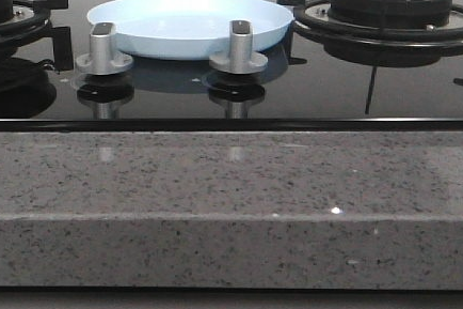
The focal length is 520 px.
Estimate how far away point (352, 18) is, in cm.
49.4
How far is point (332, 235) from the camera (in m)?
0.24
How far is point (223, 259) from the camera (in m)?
0.24
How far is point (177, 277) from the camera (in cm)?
24.6
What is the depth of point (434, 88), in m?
0.83
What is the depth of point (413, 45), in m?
0.44
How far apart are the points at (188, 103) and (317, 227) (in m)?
0.63
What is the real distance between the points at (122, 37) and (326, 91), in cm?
52.2
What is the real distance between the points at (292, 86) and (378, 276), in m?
0.62
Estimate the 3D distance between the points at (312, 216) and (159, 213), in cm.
6.8
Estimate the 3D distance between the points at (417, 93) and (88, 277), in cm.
75.7
